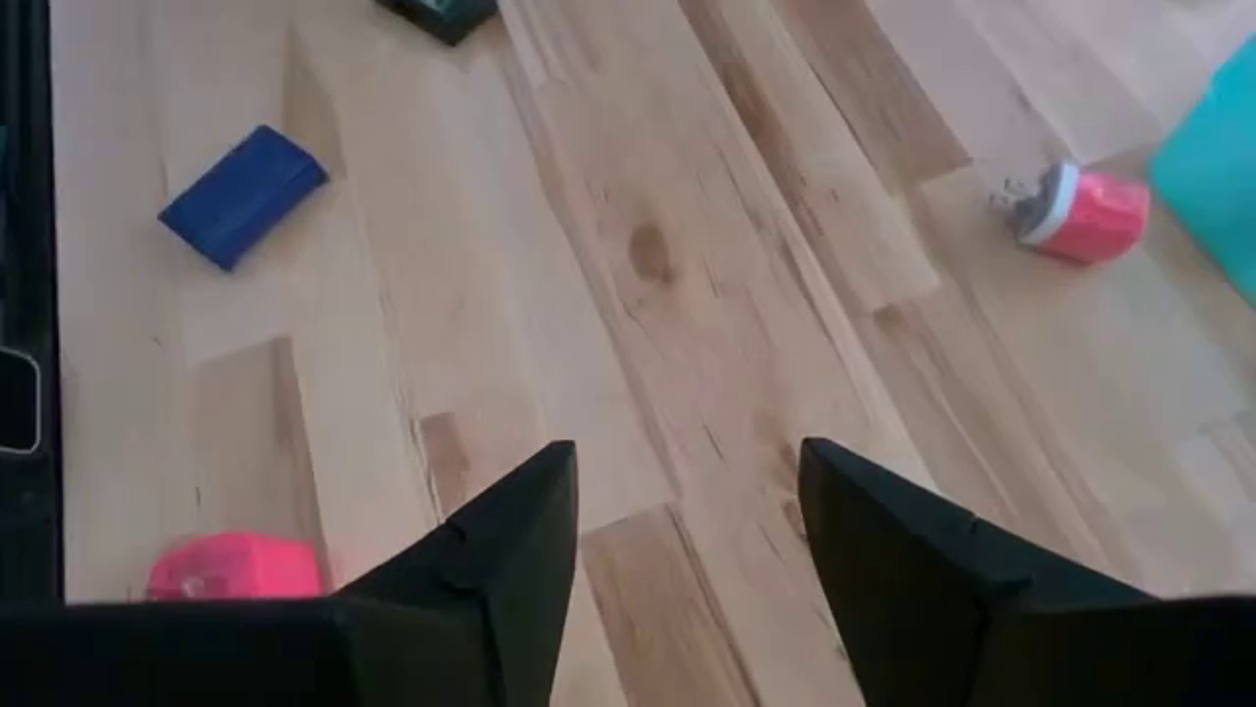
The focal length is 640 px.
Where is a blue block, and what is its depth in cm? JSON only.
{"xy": [267, 173], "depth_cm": 27.8}
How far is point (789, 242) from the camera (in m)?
0.28
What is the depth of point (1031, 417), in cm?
24.4
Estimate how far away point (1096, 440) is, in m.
0.24
